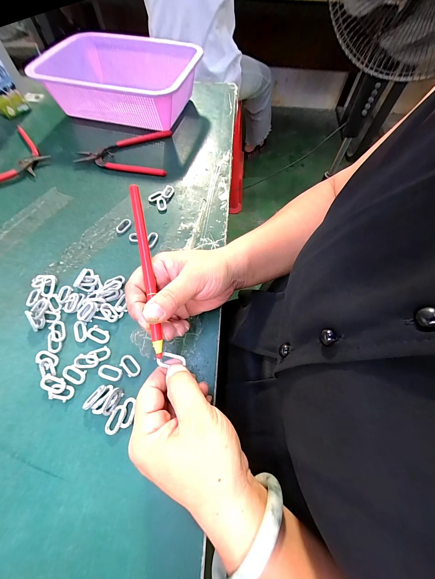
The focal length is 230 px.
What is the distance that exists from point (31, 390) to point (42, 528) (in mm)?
111

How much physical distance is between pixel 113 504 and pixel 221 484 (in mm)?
117

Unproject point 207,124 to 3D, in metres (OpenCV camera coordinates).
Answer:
(-0.019, -0.311, 0.440)

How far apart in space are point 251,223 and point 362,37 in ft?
2.602

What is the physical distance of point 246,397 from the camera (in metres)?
0.247

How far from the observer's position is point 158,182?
36.3 centimetres

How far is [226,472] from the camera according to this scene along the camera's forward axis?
143mm

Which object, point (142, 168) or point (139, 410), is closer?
point (139, 410)

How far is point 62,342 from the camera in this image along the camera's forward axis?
0.822 feet

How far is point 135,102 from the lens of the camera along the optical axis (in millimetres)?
370

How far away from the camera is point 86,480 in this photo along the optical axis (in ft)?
0.653

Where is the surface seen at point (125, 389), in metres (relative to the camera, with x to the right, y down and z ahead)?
(-0.091, 0.099, 0.230)

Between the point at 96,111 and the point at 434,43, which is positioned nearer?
the point at 96,111

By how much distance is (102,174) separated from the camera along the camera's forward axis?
0.372 metres

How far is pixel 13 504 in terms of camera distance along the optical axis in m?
0.192

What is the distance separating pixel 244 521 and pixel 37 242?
1.220 feet

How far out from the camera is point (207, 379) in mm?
235

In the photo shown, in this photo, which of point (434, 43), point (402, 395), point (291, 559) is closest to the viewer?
point (402, 395)

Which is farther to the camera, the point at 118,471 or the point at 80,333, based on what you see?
the point at 80,333

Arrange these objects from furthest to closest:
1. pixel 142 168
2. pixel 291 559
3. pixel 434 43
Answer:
pixel 434 43
pixel 142 168
pixel 291 559

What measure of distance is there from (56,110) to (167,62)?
0.228 metres

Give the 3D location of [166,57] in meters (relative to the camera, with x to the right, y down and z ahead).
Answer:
(-0.091, -0.416, 0.418)

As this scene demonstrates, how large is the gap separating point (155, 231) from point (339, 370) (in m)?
0.274
